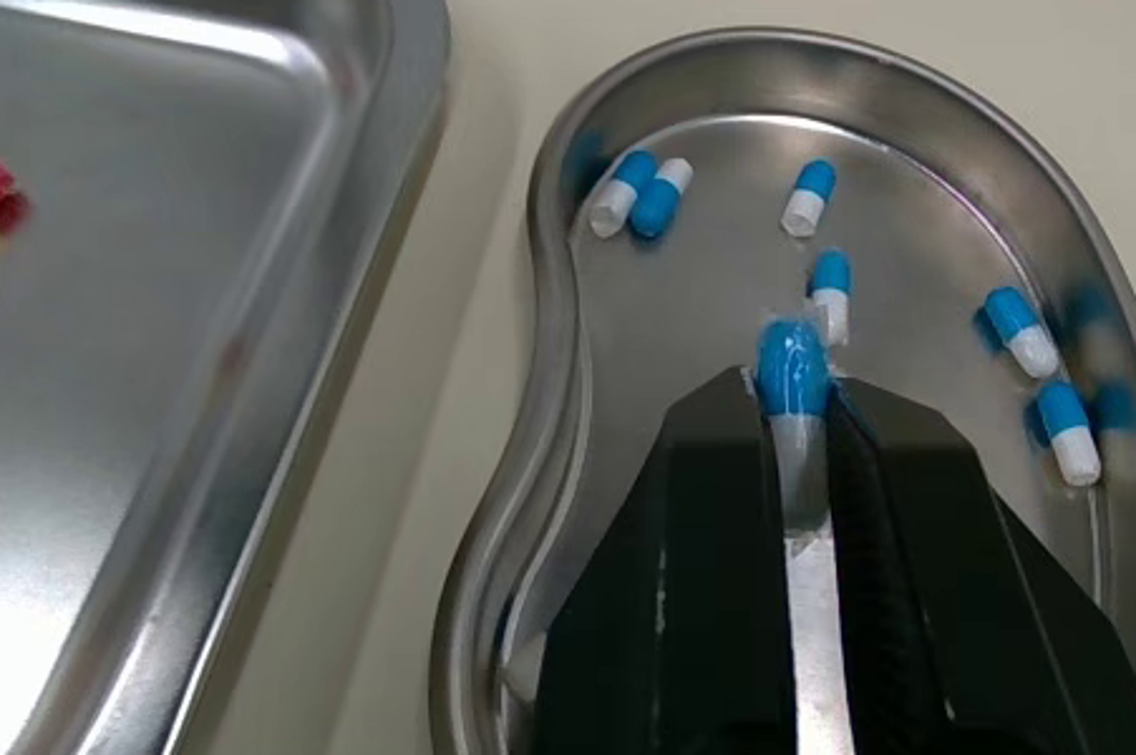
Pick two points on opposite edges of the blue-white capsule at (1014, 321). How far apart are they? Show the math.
Actual span ≈ 2.1 cm
Edges: (992, 291), (1052, 372)
Span in pixels = √((1052 - 992)² + (372 - 291)²) = 101 px
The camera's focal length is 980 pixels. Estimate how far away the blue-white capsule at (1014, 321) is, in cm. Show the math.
Depth = focal length · actual span / span in pixels = 980 · 2.1 / 101 = 20.4 cm
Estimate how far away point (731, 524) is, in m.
0.069
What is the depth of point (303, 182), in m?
0.209
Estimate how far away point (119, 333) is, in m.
0.186
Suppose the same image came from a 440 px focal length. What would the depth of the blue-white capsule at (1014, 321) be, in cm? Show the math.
Depth = focal length · actual span / span in pixels = 440 · 2.1 / 101 = 9.1 cm
